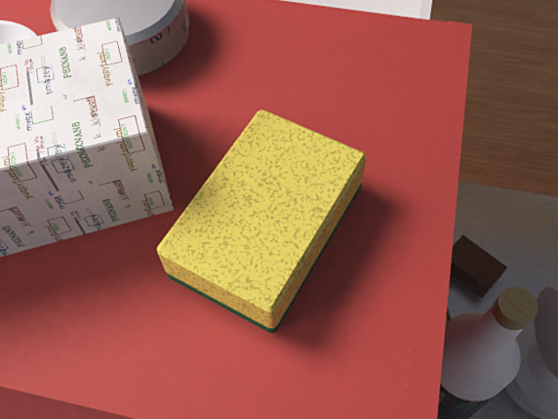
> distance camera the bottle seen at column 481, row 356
53.0 centimeters.
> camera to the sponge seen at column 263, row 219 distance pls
29.9 centimeters.
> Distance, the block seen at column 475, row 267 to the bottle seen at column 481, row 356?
27.5 centimeters.
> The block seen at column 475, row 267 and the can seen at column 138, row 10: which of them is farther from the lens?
The block.
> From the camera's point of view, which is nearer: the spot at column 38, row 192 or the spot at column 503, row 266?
The spot at column 38, row 192.
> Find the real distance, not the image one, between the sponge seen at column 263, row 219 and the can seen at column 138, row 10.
16.8 centimeters.
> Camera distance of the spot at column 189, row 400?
28.6 centimeters.
